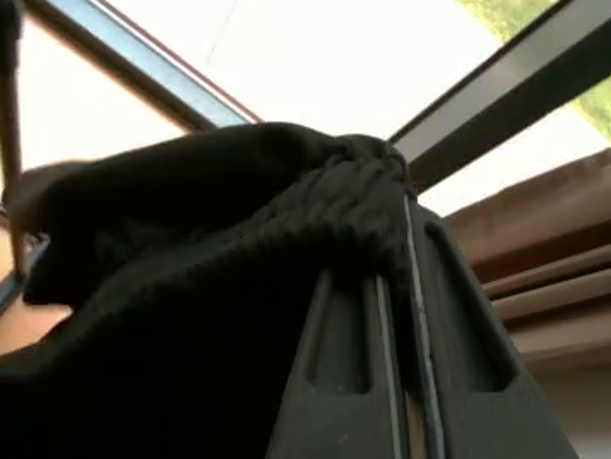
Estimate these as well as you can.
1. what is distance between the point at (593, 386) and the point at (21, 327)
[1] 320 mm
[2] 1052 mm
[3] 580 mm
2
2. what is distance between the point at (64, 76) and the point at (605, 398)
[1] 1293 mm
[2] 4559 mm
[3] 689 mm
[4] 2428 mm
1
3. what is distance between the point at (69, 110) and the point at (593, 451)
[1] 1241 mm
[2] 2554 mm
1
4. Need to know if the point at (69, 110) is further from the camera than the point at (593, 386).
[1] Yes
[2] No
1
5. Out of the point at (21, 327) and the point at (593, 451), which one is the farther away?
[1] the point at (593, 451)
[2] the point at (21, 327)
2
6. Is the point at (36, 101) set back farther from the camera than the point at (605, 398)?
[1] Yes
[2] No
1
7. Depth reading at the point at (64, 76)?
[1] 2282 mm
[2] 1313 mm
[3] 755 mm
[4] 3966 mm
2
